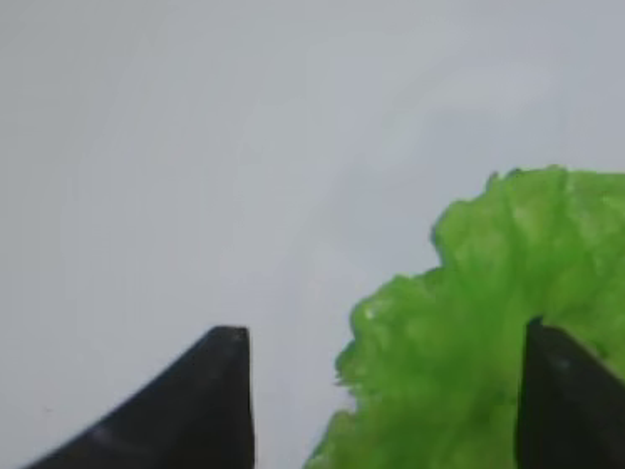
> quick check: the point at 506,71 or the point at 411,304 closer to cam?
The point at 411,304.
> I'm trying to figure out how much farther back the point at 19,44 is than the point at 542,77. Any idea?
5.3in.
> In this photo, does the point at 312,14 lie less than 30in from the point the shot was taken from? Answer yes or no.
Yes.
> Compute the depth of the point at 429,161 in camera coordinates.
10.8in.
